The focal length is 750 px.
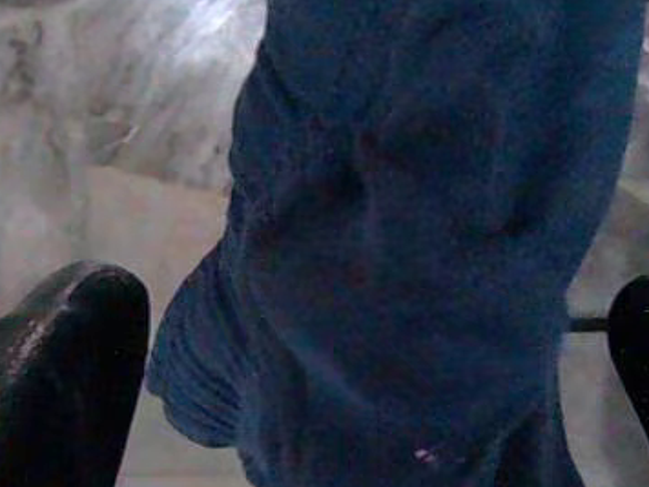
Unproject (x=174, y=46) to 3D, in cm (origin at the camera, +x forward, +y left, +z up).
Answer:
(127.0, 25.7, 33.6)

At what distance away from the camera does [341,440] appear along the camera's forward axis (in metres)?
0.081

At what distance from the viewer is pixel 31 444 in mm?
66

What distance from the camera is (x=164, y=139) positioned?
112.4cm

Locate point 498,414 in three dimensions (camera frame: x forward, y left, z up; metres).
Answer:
(0.083, -0.020, -0.019)

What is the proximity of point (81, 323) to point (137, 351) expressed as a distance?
0.016 m

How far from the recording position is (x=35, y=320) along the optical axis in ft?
0.255

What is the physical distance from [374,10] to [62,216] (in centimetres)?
103.4

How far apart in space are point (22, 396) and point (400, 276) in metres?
0.039

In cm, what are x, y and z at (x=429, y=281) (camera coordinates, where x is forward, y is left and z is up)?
(7.9, -1.1, -0.4)

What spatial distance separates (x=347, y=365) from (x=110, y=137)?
1.121 m

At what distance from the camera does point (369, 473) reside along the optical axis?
0.080 metres

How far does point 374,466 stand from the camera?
3.12 inches

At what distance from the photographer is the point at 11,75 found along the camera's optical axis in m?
1.257

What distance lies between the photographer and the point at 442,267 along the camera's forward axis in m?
0.080

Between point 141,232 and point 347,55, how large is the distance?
3.147 feet

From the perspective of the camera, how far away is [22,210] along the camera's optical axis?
1058 mm

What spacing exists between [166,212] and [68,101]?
0.321 meters
